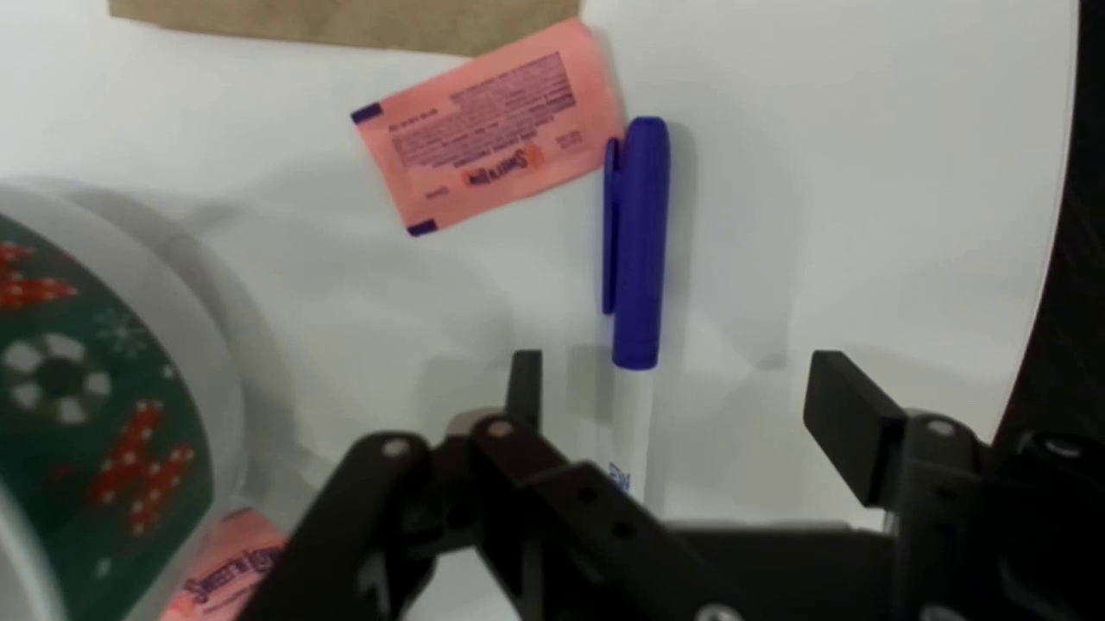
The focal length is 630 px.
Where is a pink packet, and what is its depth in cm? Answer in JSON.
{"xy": [501, 128], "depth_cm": 15.6}
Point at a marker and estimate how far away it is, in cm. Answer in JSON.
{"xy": [639, 162], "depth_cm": 15.1}
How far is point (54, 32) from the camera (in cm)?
15.1
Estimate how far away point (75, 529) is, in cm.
9.8
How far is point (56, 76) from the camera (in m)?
0.15
